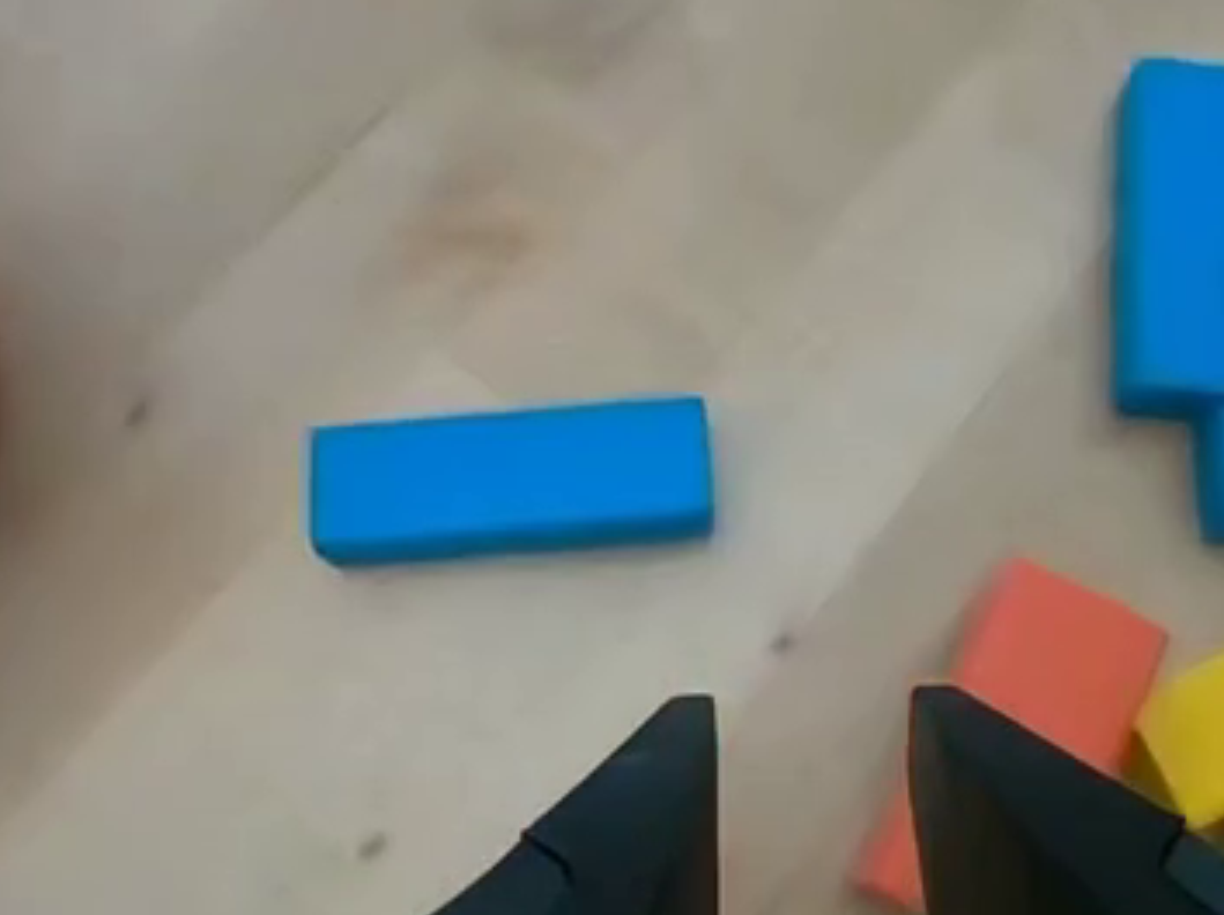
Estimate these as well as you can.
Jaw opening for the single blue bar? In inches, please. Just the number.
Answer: 1.0
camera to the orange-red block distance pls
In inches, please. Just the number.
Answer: 7.4
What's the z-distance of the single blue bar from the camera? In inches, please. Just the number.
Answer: 8.2
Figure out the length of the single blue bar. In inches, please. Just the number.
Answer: 2.9
